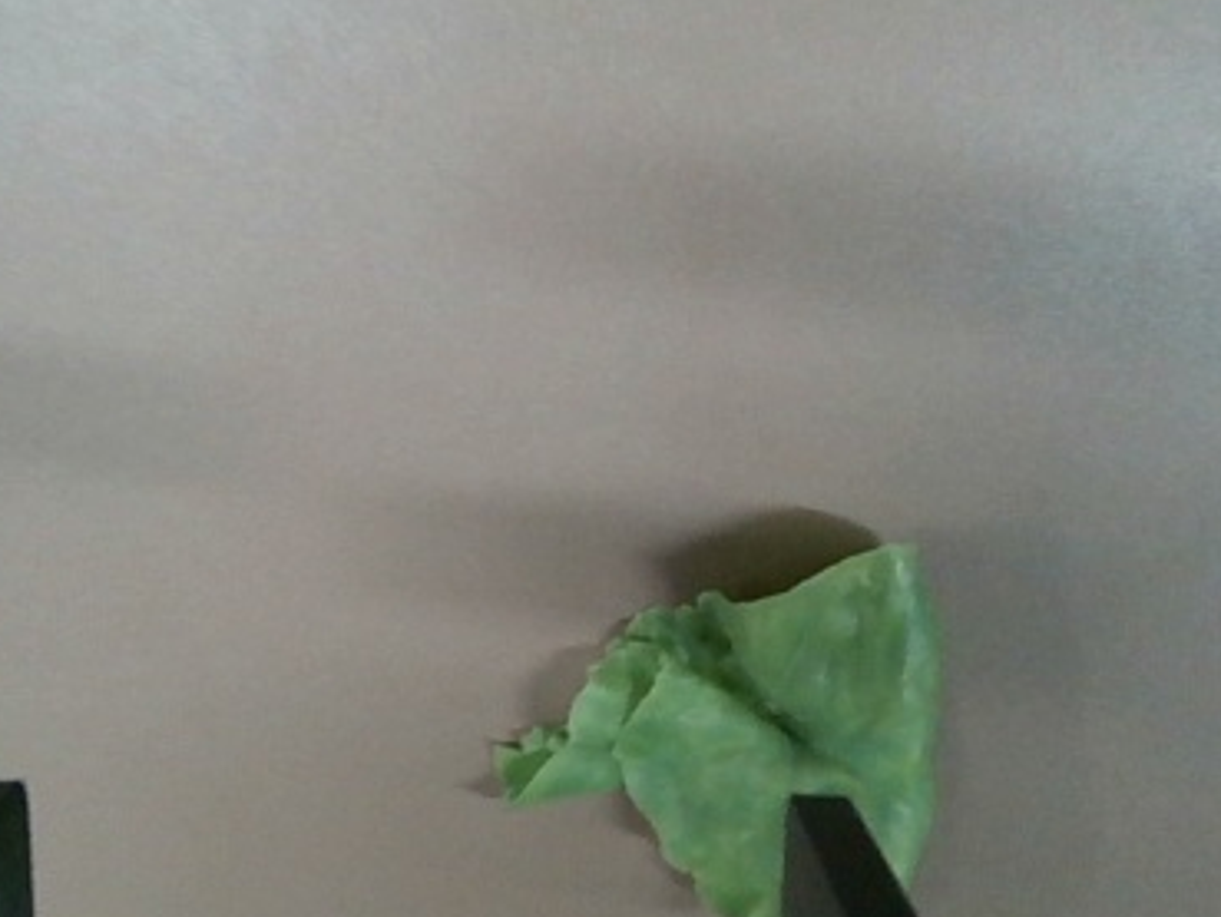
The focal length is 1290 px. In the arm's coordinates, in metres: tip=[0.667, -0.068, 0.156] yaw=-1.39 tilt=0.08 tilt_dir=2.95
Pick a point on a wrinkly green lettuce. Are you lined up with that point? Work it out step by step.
Wrinkly green lettuce: at (726, 706)
Spot straight below the gripper: (468, 515)
Gap right in the image ≈ 0.062 m
Gap up in the image ≈ -0.045 m
Image right, in the arm's axes = (cos(yaw), sin(yaw)) = (cos(-1.39), sin(-1.39)) = (0.180, -0.984)
Image up, in the arm's axes = (-sin(yaw), cos(yaw)) = (0.984, 0.180)
Move = gap right * image right + gap up * image up = 0.062 * (0.180, -0.984) + (-0.045) * (0.984, 0.180) = (-0.033, -0.069) m
New position = tip + move = (0.667, -0.068) + (-0.033, -0.069) = (0.634, -0.137) m
Distance to move = sqrt((-0.033)^2 + (-0.069)^2) = 0.076 m
Lined up (within 0.02 m)? 0.076 >= 0.02, so no
